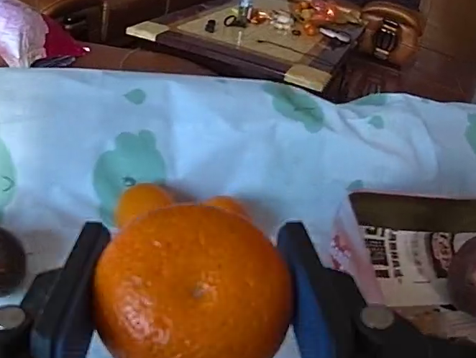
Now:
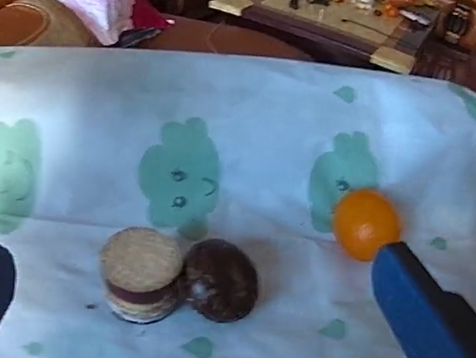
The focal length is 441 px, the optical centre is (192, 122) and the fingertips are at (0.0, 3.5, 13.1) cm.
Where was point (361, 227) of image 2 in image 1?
[128, 218]
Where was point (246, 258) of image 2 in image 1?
[19, 243]
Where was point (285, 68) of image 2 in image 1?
[81, 75]
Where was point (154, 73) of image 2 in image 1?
out of view
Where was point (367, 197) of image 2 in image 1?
[145, 190]
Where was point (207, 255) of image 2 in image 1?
out of view
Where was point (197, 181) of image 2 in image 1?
out of view
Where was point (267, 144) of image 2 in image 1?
[55, 144]
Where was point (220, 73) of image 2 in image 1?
[20, 83]
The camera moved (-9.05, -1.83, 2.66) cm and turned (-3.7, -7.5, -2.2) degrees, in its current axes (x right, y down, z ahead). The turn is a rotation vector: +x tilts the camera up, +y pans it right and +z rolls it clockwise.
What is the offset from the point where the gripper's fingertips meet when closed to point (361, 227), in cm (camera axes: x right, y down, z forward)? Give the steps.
In image 1: (128, 218)
Lens distortion: too large to triangulate
Estimated depth ≈ 21.2 cm
Right of the camera ≈ 8.7 cm
Down from the camera ≈ 5.4 cm
Offset = (right, down, depth) - fingertips = (8.7, 5.4, 21.2) - (0.0, 3.5, 13.1) = (8.7, 1.9, 8.1) cm
Between the fingers? no
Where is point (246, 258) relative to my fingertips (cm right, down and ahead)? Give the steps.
In image 1: (19, 243)
Lens distortion: too large to triangulate
Estimated depth ≈ 19.4 cm
Right of the camera ≈ 2.5 cm
Down from the camera ≈ 6.2 cm
Offset = (right, down, depth) - fingertips = (2.5, 6.2, 19.4) - (0.0, 3.5, 13.1) = (2.5, 2.7, 6.3) cm
Between the fingers? no
